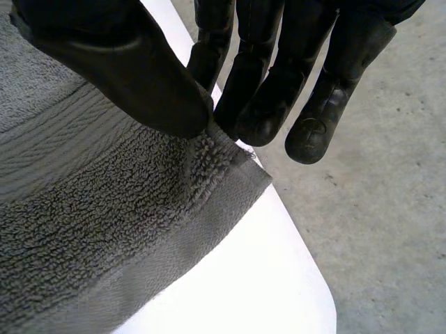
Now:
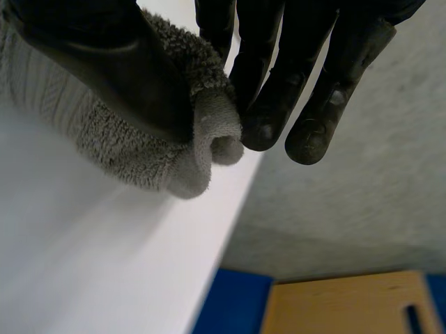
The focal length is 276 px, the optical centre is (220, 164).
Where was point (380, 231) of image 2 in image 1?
out of view
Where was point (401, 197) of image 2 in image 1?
out of view
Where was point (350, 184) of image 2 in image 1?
out of view
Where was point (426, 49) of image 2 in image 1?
out of view
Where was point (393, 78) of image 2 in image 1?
out of view
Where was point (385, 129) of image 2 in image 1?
out of view
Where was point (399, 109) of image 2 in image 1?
out of view
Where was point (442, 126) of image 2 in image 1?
out of view
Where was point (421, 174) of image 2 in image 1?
out of view
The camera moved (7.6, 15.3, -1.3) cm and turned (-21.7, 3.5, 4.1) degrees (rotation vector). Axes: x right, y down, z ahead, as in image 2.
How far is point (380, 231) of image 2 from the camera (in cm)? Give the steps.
In image 1: out of view, so can't triangulate
Estimated depth ~ 71.4 cm
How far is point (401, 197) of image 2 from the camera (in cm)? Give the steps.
In image 1: out of view, so can't triangulate
Estimated depth ~ 64.9 cm
